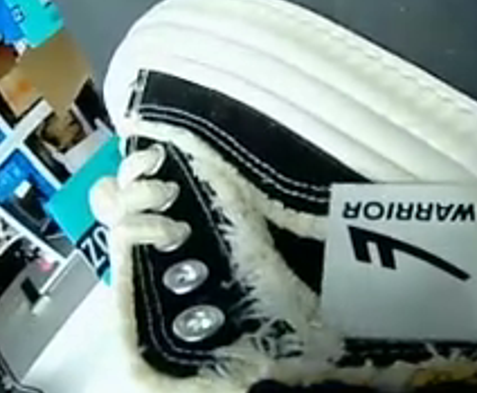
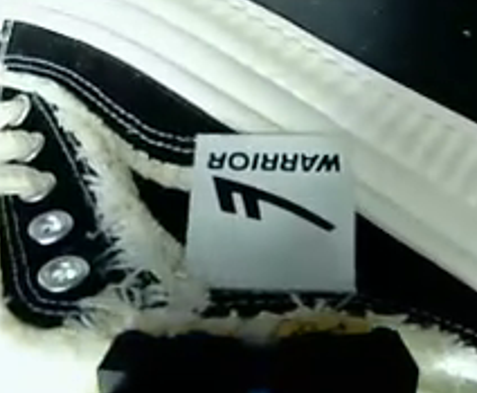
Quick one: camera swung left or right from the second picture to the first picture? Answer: left
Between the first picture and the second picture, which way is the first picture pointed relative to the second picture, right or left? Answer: left
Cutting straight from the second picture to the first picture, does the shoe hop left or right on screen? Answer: right
